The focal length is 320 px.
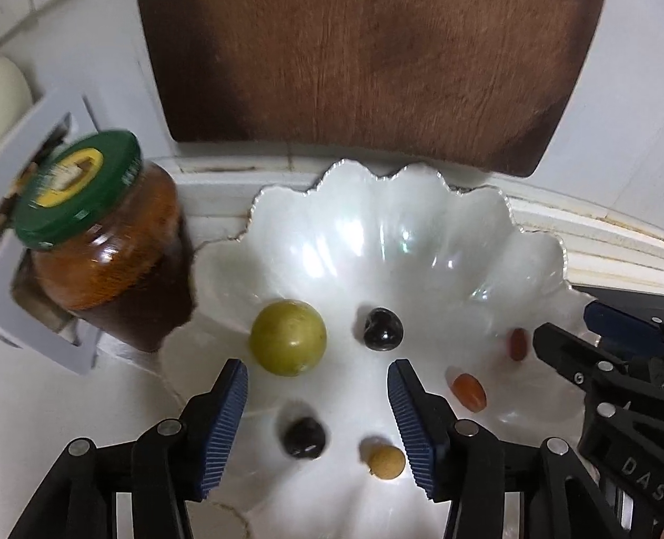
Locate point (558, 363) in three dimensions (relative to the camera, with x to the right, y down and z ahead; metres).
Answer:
(0.105, 0.042, 0.117)

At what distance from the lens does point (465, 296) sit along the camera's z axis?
0.247 meters

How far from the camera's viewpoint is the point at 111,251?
0.131m

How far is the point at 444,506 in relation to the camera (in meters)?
0.155

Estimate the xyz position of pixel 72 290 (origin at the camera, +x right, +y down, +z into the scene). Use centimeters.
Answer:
(-13.4, 0.9, 12.7)

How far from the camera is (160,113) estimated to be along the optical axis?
0.704 ft

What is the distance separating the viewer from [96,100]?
0.192 metres

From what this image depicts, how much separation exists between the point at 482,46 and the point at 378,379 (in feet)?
0.727

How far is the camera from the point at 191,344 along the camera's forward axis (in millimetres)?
166

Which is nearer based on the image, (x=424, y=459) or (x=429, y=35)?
(x=424, y=459)

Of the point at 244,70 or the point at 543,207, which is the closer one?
the point at 244,70

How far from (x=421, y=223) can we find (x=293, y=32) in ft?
0.566

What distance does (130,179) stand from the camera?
12.6cm

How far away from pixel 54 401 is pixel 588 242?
559 millimetres

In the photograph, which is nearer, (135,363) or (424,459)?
(424,459)

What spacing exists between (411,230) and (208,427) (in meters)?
0.220

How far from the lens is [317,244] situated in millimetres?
238

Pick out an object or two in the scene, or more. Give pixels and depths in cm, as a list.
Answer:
- brown cutting board (363,42): 14.6 cm
- green round fruit (288,337): 18.1 cm
- green lid (81,187): 11.4 cm
- small tan ball (386,462): 16.5 cm
- white scalloped bowl (426,241): 25.8 cm
